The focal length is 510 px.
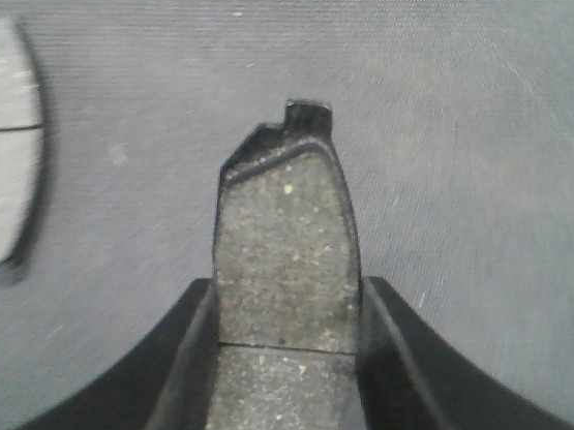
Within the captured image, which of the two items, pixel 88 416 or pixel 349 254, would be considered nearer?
pixel 88 416

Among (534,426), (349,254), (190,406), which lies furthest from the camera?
(349,254)

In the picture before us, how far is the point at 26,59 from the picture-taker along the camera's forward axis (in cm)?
22.3

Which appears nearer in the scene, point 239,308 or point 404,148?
point 239,308

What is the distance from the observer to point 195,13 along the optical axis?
229 millimetres

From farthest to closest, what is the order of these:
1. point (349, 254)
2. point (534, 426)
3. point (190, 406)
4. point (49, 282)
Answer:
point (49, 282) > point (349, 254) > point (190, 406) > point (534, 426)

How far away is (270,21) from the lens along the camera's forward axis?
230mm

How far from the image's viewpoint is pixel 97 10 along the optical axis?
226 mm

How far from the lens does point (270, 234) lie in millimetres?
115

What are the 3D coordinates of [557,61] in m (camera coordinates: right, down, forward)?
(0.126, -0.072, 0.237)

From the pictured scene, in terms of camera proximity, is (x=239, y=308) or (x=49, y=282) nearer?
(x=239, y=308)

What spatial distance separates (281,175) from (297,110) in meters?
0.015

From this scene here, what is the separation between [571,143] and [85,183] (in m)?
0.217

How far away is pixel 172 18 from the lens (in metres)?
0.228

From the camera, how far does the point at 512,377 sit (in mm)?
222

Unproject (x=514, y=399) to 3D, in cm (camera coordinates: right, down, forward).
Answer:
(3.2, 2.6, 7.5)

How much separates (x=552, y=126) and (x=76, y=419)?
231 mm

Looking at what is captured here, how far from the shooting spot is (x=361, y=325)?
11.1 centimetres

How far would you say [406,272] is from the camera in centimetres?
22.3

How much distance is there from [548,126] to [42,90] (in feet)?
0.743

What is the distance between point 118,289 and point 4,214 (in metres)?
0.053

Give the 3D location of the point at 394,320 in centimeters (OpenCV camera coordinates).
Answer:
(2.0, 1.9, 9.5)

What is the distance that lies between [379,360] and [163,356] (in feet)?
0.127
